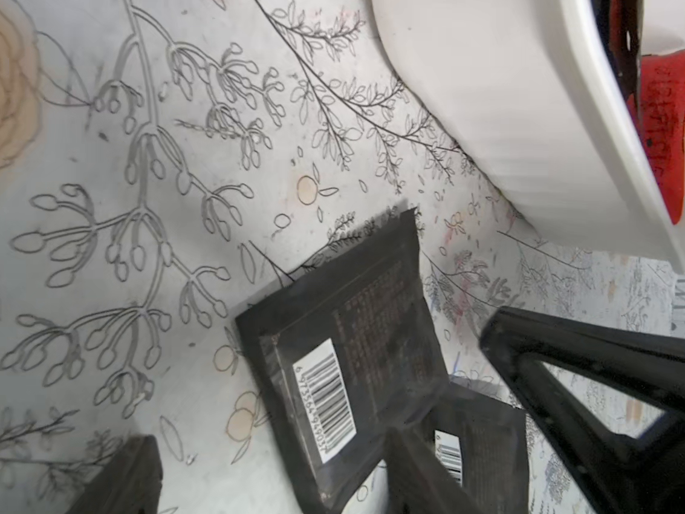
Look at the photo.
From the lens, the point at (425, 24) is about 13.1 centimeters away.
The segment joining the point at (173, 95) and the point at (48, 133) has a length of 3.1 centimeters.
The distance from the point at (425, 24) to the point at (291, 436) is 12.9 centimeters.
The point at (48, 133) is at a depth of 7.5 centimeters.
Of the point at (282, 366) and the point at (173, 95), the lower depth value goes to the point at (173, 95).
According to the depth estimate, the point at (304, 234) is 13.4 centimeters from the camera.
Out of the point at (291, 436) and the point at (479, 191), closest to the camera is the point at (291, 436).
